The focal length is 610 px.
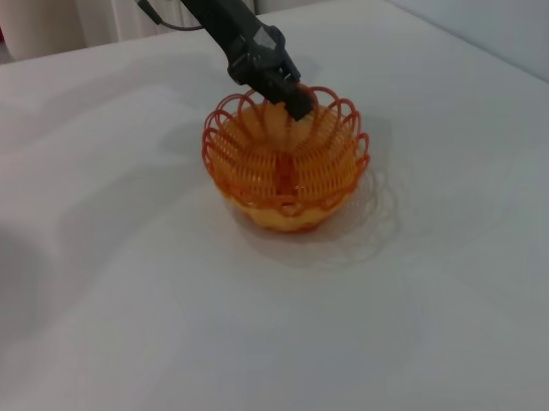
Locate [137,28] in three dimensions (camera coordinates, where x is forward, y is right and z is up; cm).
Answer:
(137.2, -30.9, 39.9)

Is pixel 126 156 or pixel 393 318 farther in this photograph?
pixel 126 156

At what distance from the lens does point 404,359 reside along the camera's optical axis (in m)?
0.337

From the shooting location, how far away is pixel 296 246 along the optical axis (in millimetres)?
421

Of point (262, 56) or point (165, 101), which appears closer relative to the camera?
point (262, 56)

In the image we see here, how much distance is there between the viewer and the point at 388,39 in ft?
2.362

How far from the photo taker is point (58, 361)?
352 millimetres

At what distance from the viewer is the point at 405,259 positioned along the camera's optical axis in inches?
15.81

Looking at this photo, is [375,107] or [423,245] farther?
[375,107]

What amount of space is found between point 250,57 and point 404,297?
197 millimetres

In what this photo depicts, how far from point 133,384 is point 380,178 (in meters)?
0.248

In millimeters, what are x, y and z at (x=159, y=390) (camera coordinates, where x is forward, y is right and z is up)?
(331, -62, -100)

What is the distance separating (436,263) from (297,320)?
102 mm

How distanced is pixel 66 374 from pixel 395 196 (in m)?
0.258

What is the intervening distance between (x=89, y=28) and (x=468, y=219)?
129.8cm

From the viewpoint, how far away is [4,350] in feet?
1.189

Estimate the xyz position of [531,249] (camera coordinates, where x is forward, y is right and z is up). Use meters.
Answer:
(0.402, 0.167, -0.029)

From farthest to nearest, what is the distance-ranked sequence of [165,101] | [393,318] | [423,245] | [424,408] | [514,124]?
[165,101] → [514,124] → [423,245] → [393,318] → [424,408]

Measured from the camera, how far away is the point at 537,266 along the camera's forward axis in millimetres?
388

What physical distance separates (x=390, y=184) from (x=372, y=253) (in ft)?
0.280

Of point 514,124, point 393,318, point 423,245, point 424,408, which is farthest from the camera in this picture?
point 514,124

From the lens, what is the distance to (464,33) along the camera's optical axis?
2.286ft

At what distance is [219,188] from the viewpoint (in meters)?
0.423
